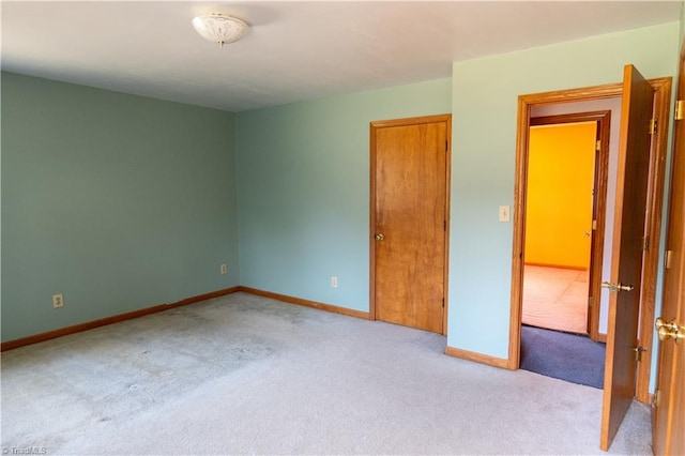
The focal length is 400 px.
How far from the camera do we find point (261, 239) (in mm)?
5066

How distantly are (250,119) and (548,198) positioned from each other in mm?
5361

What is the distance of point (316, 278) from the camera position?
180 inches

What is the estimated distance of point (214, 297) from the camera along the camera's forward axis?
5023 mm

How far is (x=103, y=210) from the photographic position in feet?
12.9

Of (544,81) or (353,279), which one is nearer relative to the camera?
(544,81)

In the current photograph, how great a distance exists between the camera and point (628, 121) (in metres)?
1.90

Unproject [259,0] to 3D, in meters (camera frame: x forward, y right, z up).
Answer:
(2.00, -0.42, 1.15)

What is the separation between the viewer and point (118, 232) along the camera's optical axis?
407 cm

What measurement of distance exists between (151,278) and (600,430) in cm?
420

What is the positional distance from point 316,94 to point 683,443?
381 cm

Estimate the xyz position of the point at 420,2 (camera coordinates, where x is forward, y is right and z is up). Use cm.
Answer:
(205, 40, 117)

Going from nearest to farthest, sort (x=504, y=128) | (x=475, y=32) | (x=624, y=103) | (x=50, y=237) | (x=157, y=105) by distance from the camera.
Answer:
(x=624, y=103) < (x=475, y=32) < (x=504, y=128) < (x=50, y=237) < (x=157, y=105)

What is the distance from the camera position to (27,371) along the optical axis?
2.96 metres

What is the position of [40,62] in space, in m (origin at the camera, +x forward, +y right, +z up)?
(3.02, -2.31, 1.26)

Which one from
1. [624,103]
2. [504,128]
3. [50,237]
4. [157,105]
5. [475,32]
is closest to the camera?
[624,103]

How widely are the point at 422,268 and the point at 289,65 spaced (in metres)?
2.17

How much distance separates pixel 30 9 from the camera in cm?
210

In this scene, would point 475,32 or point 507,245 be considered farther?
point 507,245

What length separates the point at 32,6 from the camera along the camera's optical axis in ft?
6.82

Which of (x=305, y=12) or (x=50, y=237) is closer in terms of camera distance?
(x=305, y=12)

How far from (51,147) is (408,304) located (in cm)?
361

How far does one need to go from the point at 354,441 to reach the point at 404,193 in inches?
92.9
